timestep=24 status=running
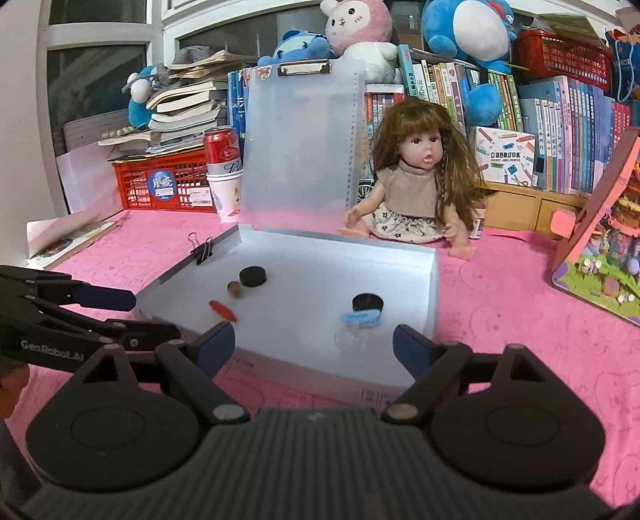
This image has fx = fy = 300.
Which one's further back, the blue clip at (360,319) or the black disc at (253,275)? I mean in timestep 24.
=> The black disc
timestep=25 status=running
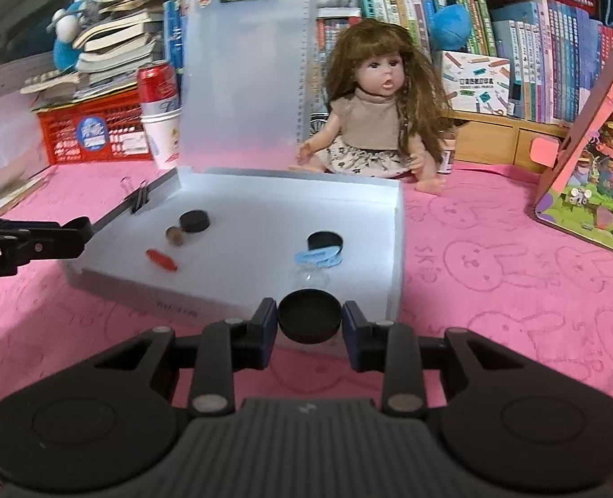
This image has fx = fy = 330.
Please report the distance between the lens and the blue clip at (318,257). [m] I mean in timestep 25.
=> 0.29 metres
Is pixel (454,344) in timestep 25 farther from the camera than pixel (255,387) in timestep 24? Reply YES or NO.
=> NO
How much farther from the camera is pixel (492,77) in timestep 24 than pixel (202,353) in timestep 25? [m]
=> 0.33 metres
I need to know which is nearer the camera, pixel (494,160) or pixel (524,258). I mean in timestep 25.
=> Pixel (524,258)
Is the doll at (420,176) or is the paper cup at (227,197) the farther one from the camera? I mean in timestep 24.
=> The paper cup
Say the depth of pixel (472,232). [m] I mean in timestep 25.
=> 0.34 metres
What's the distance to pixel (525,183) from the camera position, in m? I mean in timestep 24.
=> 0.44 metres
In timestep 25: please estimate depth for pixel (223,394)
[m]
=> 0.06 metres
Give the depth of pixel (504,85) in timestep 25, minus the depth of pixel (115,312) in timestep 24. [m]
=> 0.11 metres
